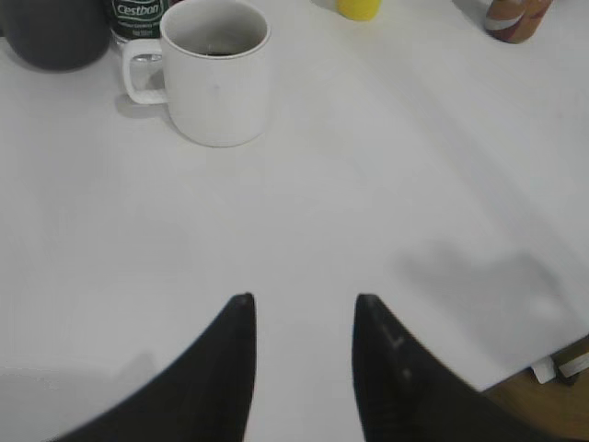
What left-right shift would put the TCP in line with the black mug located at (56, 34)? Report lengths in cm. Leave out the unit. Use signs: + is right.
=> -20.6
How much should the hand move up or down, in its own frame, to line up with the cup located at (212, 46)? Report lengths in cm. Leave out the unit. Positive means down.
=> -6.3
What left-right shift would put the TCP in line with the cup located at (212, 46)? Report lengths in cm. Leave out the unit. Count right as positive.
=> -7.5
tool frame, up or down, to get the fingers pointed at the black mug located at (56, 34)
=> up
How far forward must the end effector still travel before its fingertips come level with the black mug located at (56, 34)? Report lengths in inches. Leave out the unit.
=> 12.3
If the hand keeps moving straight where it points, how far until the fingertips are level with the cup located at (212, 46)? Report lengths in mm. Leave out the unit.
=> 312
